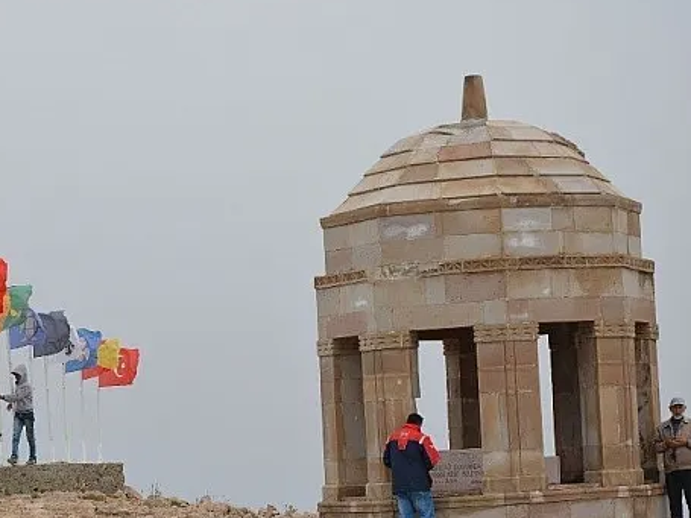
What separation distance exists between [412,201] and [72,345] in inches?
974

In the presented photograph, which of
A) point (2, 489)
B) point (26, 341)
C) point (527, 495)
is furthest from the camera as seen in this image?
point (26, 341)

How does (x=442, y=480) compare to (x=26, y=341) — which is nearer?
(x=442, y=480)

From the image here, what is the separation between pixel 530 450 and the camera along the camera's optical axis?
33.2 metres

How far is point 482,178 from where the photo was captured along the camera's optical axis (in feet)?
111

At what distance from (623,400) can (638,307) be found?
4.94 ft

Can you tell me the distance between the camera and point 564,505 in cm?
3317

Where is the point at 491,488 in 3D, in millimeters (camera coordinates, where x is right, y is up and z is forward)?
(2055, -3233, 33140)

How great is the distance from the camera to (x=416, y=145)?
115 ft

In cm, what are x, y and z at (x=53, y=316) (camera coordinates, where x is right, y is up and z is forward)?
(-691, -137, 5542)

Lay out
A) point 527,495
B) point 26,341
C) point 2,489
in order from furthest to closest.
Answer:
point 26,341 > point 2,489 > point 527,495

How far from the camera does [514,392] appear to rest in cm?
3318

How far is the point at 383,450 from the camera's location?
3353 cm

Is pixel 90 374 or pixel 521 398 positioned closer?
pixel 521 398

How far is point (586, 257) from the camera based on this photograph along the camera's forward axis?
111ft

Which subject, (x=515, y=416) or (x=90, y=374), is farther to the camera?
(x=90, y=374)

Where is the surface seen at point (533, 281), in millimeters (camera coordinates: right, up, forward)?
(2674, -324, 33406)

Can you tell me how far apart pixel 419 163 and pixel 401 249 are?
151 cm

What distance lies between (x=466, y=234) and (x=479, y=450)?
10.1 feet

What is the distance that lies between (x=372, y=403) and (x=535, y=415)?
7.70 ft

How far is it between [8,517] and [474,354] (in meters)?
9.94

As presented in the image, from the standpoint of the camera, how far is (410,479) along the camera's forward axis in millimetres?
32637

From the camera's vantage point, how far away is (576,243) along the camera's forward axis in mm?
33800
